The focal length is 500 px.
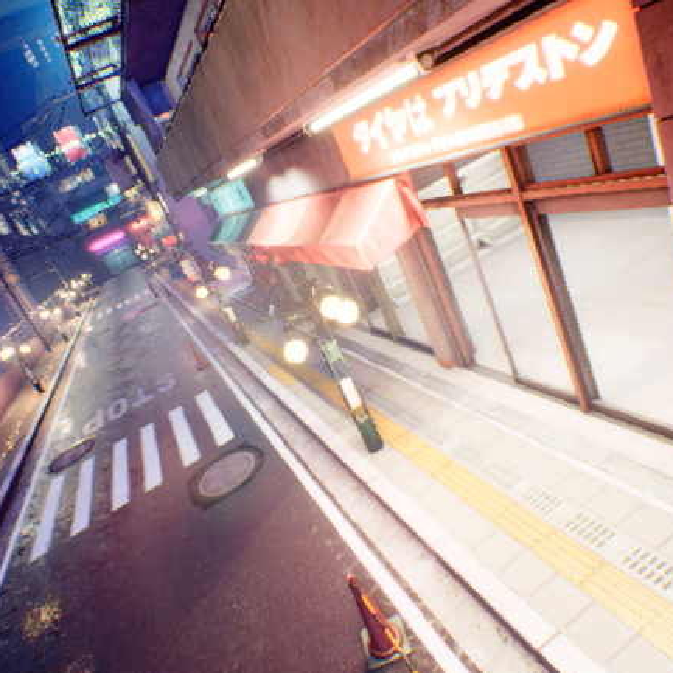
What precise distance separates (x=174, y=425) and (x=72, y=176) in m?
67.8

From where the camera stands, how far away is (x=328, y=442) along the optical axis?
753 centimetres

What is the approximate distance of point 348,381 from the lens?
6510 mm

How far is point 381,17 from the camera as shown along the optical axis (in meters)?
2.91

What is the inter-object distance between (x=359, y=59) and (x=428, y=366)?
5740mm

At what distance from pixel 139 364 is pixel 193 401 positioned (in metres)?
6.66

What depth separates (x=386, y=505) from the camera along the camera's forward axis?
6.02 meters

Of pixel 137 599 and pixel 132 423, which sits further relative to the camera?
pixel 132 423

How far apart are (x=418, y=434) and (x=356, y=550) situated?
1.80 m

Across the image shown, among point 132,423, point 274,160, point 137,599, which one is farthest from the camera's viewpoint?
point 132,423

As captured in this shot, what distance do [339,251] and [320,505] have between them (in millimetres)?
3342

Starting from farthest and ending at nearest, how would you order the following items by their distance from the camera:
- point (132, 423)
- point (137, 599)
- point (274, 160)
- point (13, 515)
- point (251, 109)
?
point (132, 423) > point (13, 515) > point (274, 160) > point (137, 599) > point (251, 109)

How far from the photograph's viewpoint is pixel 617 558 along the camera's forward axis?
4303mm

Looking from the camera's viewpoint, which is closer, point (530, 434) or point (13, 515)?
point (530, 434)

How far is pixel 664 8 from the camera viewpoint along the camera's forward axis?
260 centimetres

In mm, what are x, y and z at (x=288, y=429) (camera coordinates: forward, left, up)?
(8779, 888, -1630)

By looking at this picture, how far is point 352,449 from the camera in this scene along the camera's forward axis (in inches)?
280

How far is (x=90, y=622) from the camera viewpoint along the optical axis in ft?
20.8

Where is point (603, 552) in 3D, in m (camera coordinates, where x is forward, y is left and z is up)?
(4.40, -2.19, -1.78)

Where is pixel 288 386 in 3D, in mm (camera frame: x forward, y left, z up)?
(9934, 1006, -979)

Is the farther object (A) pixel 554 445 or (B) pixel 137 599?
(B) pixel 137 599

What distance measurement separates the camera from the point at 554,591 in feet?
14.0

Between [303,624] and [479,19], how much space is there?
18.1 feet
